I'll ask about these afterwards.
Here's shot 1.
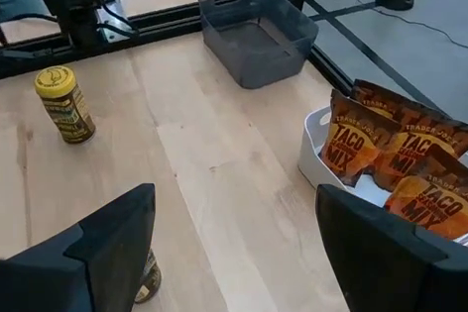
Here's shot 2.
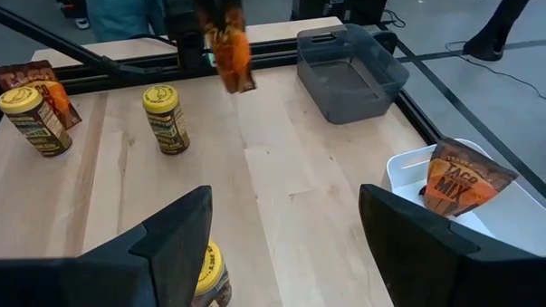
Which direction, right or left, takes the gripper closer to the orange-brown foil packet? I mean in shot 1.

right

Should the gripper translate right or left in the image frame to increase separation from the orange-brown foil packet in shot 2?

left

